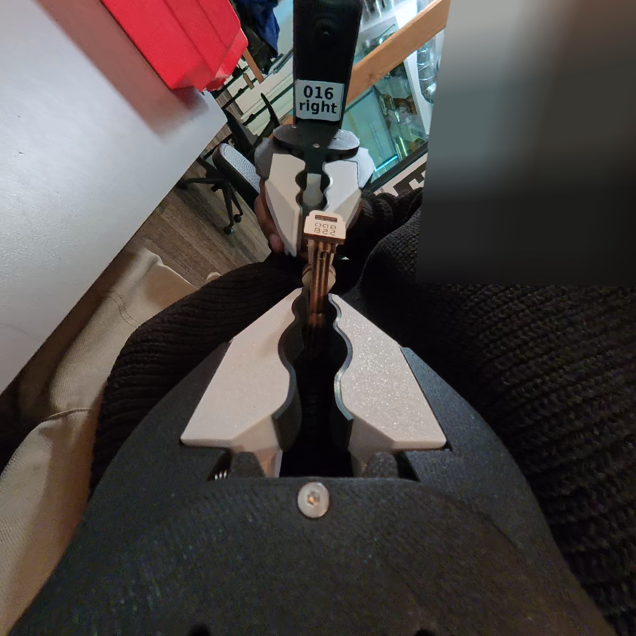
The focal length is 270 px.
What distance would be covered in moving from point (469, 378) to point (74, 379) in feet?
0.724

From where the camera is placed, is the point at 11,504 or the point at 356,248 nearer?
the point at 11,504

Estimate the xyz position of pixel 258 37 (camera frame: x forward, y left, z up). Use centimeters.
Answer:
(123.8, 27.7, 130.2)

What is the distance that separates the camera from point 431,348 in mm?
157

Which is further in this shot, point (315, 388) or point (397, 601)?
point (315, 388)

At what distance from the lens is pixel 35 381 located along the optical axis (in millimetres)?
151

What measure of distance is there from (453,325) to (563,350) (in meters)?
0.048

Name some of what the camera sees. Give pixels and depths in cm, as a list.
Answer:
- black sweater (482,378): 13.3 cm
- grey table (86,144): 14.2 cm

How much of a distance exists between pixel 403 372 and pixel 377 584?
5.2 centimetres

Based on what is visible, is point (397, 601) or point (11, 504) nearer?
point (397, 601)

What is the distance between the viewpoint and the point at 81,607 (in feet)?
0.126

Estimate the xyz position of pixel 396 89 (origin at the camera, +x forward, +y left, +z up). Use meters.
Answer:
(4.441, -1.309, 3.796)

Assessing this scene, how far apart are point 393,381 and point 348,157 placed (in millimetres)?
198

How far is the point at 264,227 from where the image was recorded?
22.6cm

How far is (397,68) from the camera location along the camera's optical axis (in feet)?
13.515

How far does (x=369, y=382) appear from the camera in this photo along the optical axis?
8.0cm

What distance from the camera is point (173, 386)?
0.505 feet

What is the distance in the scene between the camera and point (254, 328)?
103 millimetres
